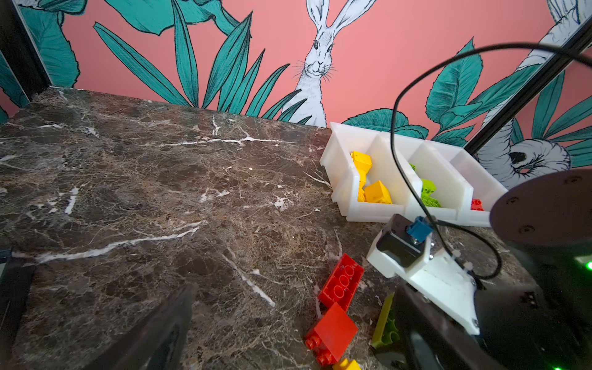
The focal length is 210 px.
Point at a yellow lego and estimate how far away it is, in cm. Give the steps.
Pixel: (377, 193)
Edges: (365, 192), (388, 192)
Span in pixels = 388 - 365 = 23 px
Physical span ≈ 3.9 cm
Depth = focal length · physical span / span in pixels = 210 · 3.9 / 23 = 35.6 cm
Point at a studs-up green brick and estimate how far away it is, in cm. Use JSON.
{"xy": [385, 337], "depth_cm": 22.8}
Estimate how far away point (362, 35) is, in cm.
46.1
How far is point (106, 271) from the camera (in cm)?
21.2
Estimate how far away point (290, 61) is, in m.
0.47
